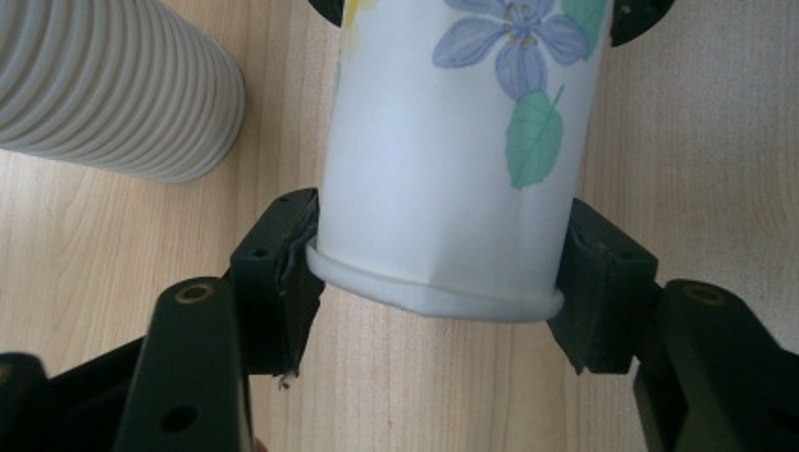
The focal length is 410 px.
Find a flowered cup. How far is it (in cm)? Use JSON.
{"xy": [468, 80], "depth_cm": 6.7}
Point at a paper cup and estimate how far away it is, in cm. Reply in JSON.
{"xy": [123, 87], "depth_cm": 13.3}
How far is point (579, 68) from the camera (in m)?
0.069
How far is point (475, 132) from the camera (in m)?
0.067
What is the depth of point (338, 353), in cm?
17.0
